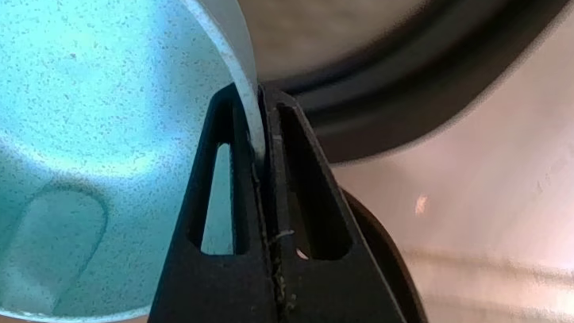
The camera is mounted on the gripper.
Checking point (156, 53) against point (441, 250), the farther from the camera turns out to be point (441, 250).
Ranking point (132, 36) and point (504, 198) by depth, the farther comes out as point (504, 198).
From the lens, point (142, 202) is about 0.178 meters away.
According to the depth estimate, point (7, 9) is 0.145 meters from the camera.
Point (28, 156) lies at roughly 0.176 meters from the camera.
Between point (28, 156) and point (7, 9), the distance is 0.056 meters.
